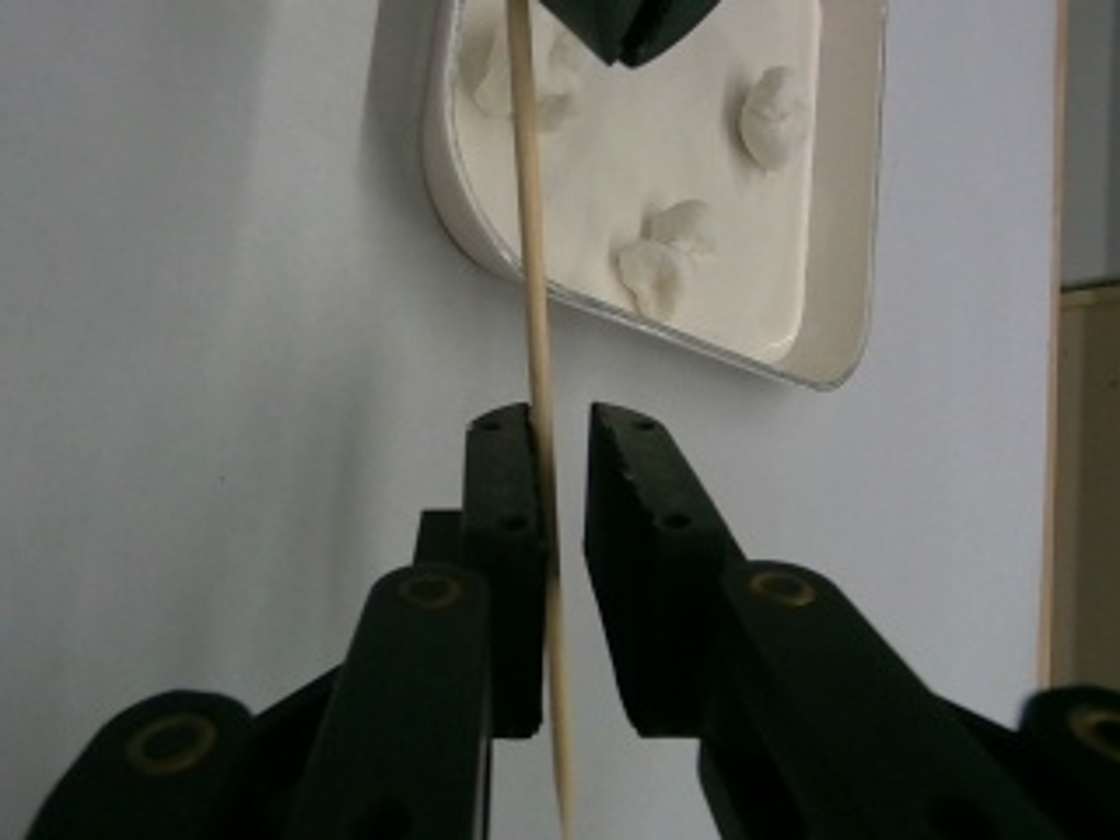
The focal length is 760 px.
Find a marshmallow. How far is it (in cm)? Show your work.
Location: (778, 110)
Edges: (748, 145), (803, 90)
Span in the image = √((803 − 748)² + (145 − 90)²) = 78 px
Physical span ≈ 2.0 cm
Depth = focal length × physical span / span in the image = 760 × 2.0 / 78 = 19.5 cm
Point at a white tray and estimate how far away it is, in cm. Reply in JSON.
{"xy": [827, 334], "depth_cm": 21.7}
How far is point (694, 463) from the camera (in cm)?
19.5
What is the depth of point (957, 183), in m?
0.310
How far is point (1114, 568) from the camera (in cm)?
120.7
